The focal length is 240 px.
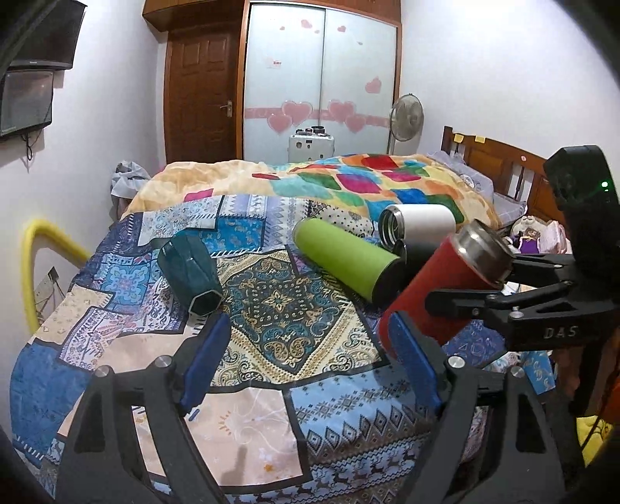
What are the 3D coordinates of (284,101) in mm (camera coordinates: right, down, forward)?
(-232, -1327, 1827)

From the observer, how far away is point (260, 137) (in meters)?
1.96

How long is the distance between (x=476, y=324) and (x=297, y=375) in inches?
9.32

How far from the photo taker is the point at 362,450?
13.6 centimetres

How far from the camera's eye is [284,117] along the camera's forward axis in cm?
190.4

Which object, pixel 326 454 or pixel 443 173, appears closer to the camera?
pixel 326 454

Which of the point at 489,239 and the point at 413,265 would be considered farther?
the point at 413,265

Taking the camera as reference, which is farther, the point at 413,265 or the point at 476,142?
the point at 476,142

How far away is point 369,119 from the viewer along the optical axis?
6.733 feet

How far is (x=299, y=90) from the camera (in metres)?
1.80

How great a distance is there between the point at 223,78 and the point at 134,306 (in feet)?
8.54

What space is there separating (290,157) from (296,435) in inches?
73.03

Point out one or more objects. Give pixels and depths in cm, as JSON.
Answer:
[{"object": "red cup", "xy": [445, 273], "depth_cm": 13.8}, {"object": "white cup", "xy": [419, 225], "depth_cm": 36.1}, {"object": "patterned bedspread", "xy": [271, 322], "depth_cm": 25.7}, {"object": "colourful duvet", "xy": [349, 182], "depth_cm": 85.0}, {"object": "green cup", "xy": [345, 260], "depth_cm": 29.2}, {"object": "dark teal hexagonal cup", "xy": [190, 271], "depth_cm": 24.4}]

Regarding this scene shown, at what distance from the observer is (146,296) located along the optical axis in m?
0.42

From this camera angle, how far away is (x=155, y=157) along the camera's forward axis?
83.57 inches

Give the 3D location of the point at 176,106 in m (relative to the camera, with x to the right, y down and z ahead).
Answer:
(-1.492, -1.598, 1.997)

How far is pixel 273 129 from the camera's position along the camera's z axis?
194.3cm

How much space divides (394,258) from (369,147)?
2260 mm
